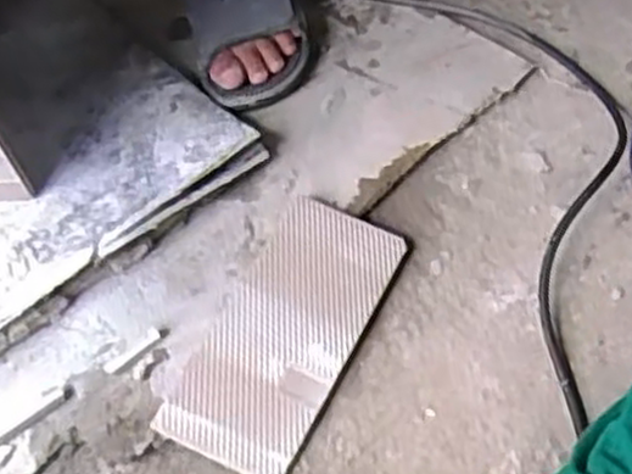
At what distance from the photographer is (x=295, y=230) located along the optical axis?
0.798 m

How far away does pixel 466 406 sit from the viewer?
70.4cm

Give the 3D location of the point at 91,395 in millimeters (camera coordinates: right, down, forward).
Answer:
(-166, 117, 746)

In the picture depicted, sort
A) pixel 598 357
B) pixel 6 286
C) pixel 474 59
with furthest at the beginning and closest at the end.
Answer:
pixel 474 59
pixel 6 286
pixel 598 357

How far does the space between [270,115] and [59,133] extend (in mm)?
189

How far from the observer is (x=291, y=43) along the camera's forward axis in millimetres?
896

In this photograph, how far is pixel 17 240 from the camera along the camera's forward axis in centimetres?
81.5

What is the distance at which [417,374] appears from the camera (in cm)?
72.8

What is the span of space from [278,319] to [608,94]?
385 millimetres

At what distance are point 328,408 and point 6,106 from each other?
1.391 ft

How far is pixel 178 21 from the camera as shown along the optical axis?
38.38 inches

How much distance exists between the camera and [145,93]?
2.942ft

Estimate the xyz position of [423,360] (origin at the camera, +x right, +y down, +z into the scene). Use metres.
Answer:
(0.086, 0.096, 0.732)

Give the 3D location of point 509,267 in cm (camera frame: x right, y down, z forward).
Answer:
(16.3, 2.6, 76.6)

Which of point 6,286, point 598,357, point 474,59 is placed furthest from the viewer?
point 474,59

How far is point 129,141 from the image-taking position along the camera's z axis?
0.867 metres

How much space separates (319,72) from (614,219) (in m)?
0.325

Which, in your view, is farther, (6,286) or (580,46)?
(580,46)

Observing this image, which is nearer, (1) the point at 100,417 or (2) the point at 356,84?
(1) the point at 100,417

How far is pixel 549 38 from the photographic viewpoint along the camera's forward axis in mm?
906

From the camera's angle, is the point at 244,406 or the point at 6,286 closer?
the point at 244,406

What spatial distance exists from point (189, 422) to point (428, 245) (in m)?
0.237

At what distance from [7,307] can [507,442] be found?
40.4 cm
